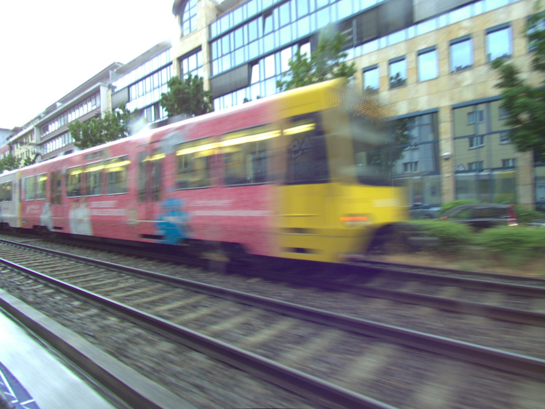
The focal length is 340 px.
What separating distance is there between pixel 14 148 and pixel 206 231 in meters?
89.2

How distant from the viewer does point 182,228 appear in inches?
317

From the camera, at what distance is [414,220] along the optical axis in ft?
16.6

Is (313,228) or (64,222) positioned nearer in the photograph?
(313,228)

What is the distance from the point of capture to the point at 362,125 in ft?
16.8

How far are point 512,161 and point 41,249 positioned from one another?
20523 mm

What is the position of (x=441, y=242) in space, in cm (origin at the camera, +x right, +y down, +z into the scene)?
(267, 58, 541)

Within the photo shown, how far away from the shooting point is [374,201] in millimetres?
5069

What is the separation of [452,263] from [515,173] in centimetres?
1231

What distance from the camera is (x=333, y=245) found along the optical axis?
5433 mm

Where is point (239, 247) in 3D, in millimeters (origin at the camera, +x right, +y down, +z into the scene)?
(-690, 892, 7166)

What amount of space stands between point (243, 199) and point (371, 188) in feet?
8.67

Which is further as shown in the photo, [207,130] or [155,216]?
[155,216]

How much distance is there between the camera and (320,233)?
5.57 metres

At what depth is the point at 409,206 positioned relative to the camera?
16.2ft

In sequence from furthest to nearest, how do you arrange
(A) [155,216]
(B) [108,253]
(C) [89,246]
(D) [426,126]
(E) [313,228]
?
(C) [89,246] → (B) [108,253] → (A) [155,216] → (D) [426,126] → (E) [313,228]

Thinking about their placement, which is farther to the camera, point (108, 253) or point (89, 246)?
point (89, 246)

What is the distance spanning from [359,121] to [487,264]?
4.18 m

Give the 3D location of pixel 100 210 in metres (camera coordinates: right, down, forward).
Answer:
(-5.53, 0.17, 10.91)

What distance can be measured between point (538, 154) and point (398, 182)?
15.1 meters

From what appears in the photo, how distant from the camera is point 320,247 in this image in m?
5.63

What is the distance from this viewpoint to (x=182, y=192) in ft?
26.4

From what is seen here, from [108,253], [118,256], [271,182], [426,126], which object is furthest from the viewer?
[108,253]
